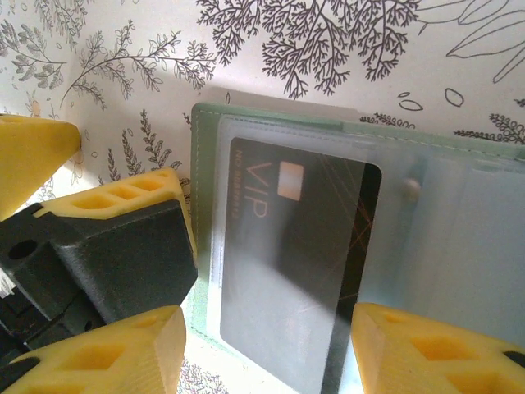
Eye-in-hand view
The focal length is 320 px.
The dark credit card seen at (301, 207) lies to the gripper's right.
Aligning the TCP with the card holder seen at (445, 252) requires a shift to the right.
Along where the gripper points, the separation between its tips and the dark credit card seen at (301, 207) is 2.3 cm.
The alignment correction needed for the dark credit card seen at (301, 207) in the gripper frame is 1.1 cm right and 2.5 cm up.
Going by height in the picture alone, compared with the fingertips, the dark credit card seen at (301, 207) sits higher.
